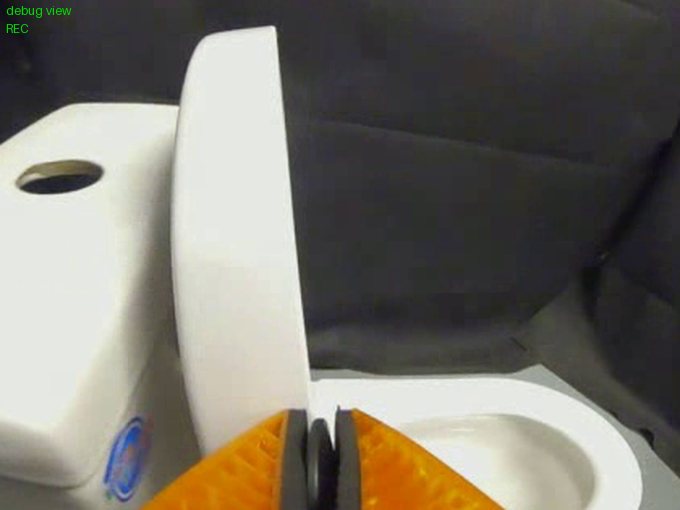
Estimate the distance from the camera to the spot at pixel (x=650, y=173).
109.6 centimetres
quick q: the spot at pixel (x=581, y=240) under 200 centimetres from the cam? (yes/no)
Yes
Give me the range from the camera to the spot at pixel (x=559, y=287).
126.6 centimetres
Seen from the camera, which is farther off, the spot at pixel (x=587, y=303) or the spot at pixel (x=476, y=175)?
The spot at pixel (x=587, y=303)
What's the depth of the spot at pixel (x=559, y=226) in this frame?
111.2 centimetres
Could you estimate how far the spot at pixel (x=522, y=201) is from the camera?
103.8 centimetres
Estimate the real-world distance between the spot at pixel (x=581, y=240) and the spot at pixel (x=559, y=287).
16.6 centimetres
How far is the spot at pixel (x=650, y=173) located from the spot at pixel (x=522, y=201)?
37.9 centimetres
